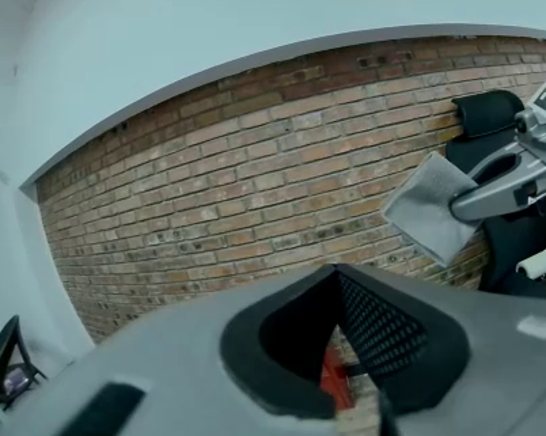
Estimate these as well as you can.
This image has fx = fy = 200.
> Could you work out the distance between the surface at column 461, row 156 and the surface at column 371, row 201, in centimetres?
35.1
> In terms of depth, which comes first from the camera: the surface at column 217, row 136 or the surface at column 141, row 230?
surface at column 217, row 136
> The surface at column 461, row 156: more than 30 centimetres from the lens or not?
Yes
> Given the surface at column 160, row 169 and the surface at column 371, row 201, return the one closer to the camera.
surface at column 371, row 201
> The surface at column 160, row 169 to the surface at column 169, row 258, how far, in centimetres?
38.9
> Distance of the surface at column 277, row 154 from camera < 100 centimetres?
Yes
